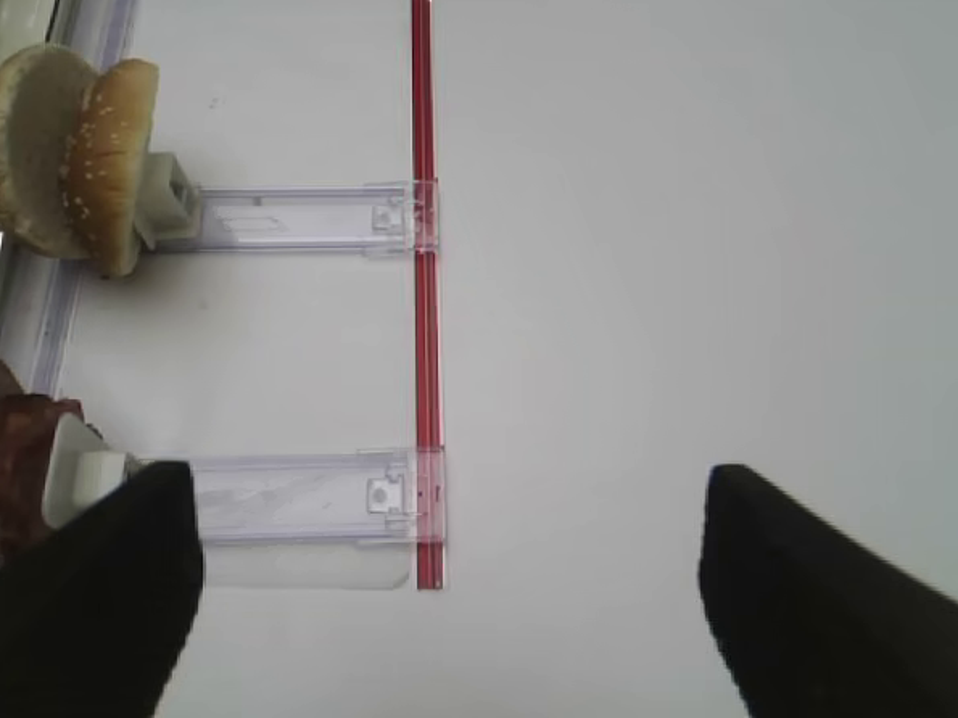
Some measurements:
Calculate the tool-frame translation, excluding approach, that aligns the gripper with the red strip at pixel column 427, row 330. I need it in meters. Move the gripper 0.010 meters to the left and 0.067 meters down.
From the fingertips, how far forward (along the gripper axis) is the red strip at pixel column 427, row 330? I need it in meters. Looks like 0.230 meters.
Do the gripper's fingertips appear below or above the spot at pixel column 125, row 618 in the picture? The gripper's fingertips appear above the spot at pixel column 125, row 618 in the picture.
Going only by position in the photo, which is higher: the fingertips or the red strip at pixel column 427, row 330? In the photo, the red strip at pixel column 427, row 330 appears higher than the fingertips.
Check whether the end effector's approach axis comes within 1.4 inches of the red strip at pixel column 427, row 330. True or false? False
